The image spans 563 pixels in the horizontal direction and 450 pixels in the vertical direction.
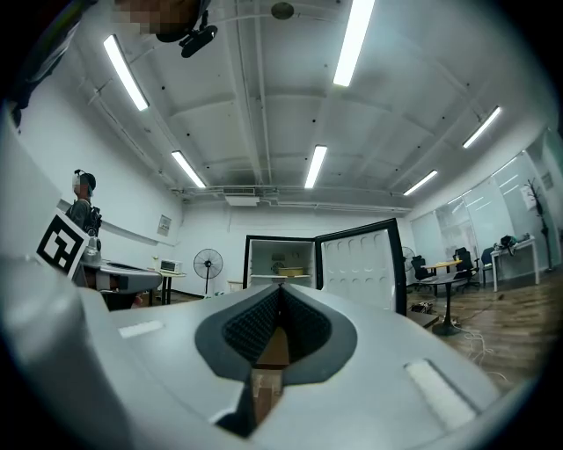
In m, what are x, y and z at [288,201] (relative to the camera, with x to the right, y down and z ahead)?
(0.160, -0.547, 3.725)

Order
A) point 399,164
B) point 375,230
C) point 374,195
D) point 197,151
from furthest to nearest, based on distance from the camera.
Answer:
point 374,195 > point 399,164 > point 197,151 > point 375,230

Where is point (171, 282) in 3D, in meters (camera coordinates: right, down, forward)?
(-3.427, 1.917, 3.200)

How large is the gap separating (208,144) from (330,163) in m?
3.014

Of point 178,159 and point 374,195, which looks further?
point 374,195

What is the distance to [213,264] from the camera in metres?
3.262

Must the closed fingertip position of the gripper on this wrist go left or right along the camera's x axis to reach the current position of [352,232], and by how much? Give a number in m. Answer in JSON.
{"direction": "right", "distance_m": 0.339}

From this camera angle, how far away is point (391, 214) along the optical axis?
3978 millimetres

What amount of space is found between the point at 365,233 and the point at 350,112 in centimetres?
270.3

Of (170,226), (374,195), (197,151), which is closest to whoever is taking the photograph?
(197,151)

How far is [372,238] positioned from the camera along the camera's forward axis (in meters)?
0.507

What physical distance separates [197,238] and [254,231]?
1.872 meters

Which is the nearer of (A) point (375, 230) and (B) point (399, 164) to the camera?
(A) point (375, 230)

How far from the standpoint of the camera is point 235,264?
3.535 m

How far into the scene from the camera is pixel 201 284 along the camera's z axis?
10.786 feet

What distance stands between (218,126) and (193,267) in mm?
3549

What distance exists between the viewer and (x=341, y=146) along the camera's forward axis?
8.978ft

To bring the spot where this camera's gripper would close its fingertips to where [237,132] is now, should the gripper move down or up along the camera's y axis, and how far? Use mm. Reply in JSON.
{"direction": "up", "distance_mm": 1816}

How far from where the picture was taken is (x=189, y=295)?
311.2cm

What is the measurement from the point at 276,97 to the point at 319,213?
316.6cm

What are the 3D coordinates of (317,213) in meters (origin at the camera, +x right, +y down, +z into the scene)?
(1.066, -0.242, 4.002)

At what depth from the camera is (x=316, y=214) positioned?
3.986m

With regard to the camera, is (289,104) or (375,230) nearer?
(375,230)

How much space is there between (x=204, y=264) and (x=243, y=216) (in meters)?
1.777

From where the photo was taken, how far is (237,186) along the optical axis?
323.1 cm

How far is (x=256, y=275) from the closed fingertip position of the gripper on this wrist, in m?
0.652

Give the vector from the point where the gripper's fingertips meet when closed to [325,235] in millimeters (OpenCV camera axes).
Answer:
(238, 29, 592)
